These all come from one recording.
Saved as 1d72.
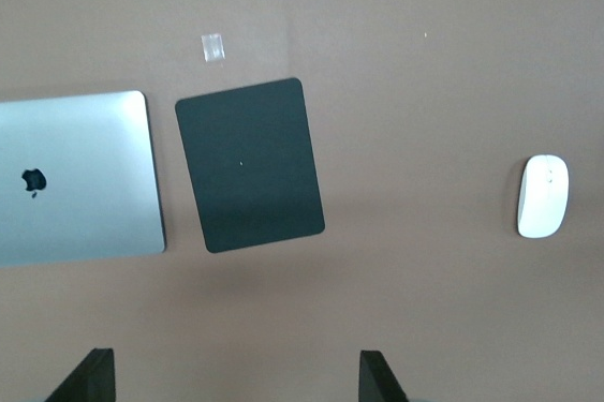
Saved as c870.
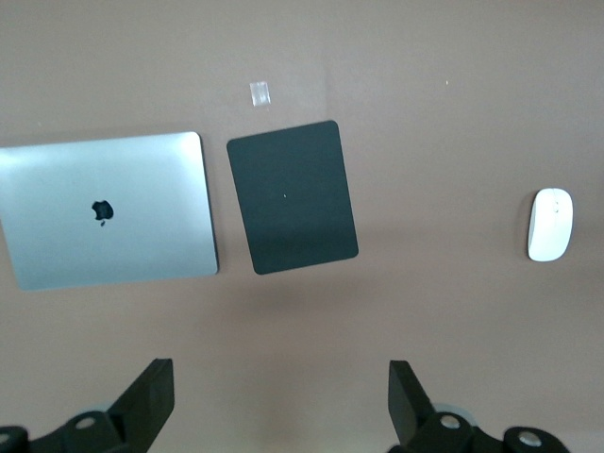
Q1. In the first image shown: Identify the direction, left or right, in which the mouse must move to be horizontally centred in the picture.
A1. left

